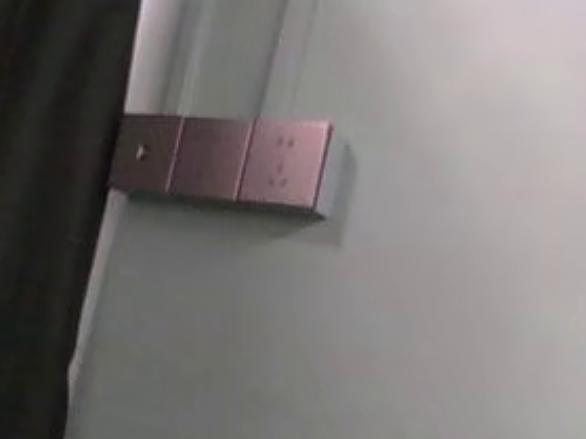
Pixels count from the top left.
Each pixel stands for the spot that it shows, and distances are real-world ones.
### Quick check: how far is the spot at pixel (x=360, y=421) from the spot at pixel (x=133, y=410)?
26.4 cm

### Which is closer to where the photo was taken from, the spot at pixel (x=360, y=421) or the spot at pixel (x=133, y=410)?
the spot at pixel (x=360, y=421)

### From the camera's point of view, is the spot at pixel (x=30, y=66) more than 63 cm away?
yes

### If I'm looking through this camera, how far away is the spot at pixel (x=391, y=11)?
83.3 cm

